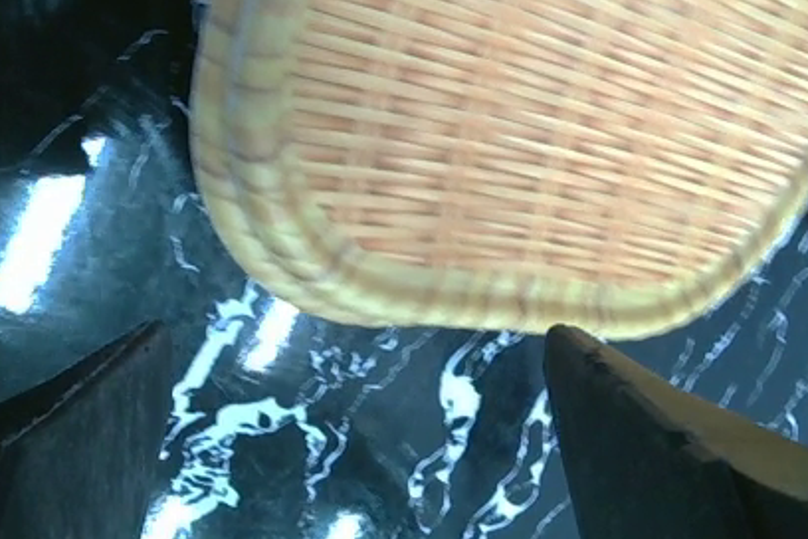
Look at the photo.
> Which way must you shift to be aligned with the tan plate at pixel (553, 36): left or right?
To center on the tan plate at pixel (553, 36), the arm must translate right.
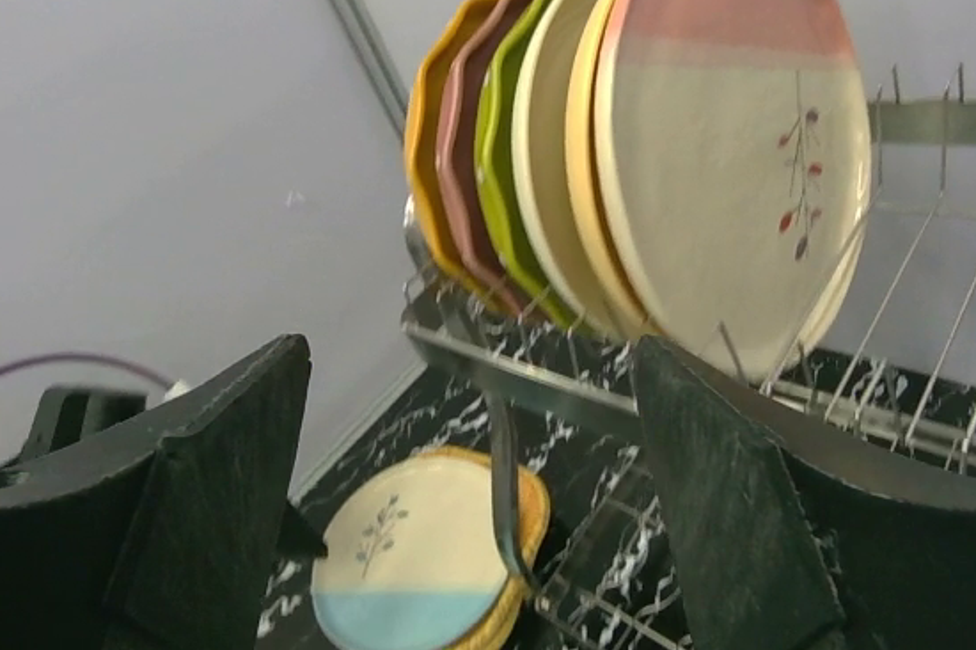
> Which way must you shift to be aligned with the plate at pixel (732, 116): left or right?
To center on the plate at pixel (732, 116), the arm must translate right.
